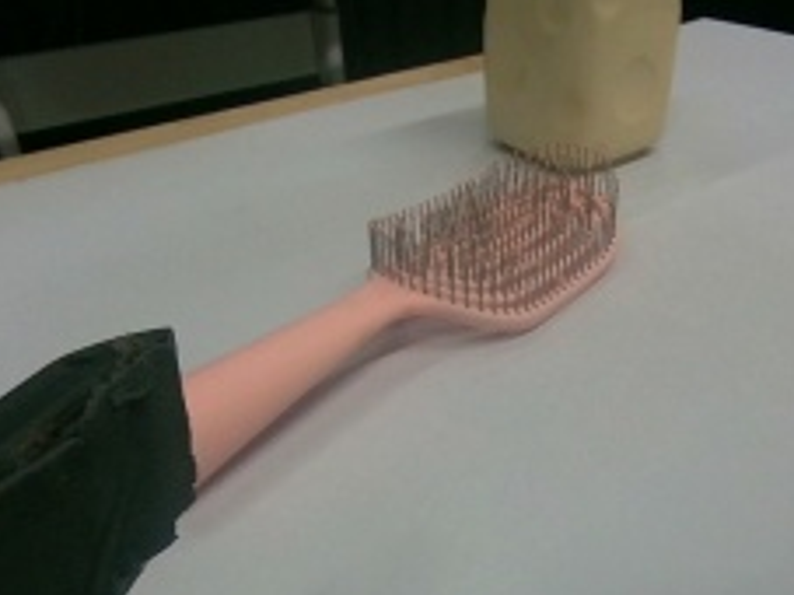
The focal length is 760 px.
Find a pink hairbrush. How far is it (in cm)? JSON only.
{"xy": [487, 253], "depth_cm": 29.9}
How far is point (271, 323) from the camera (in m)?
0.284
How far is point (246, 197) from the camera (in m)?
0.379
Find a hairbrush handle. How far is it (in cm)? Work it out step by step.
Location: (246, 390)
Edges: (264, 337), (309, 391)
Size in the image = √((309 − 264)² + (391 − 337)²) = 70 px
Actual size ≈ 2.1 cm
Distance = focal length × actual size ÷ size in the image = 760 × 2.1 ÷ 70 = 22.8 cm
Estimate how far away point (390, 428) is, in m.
0.236
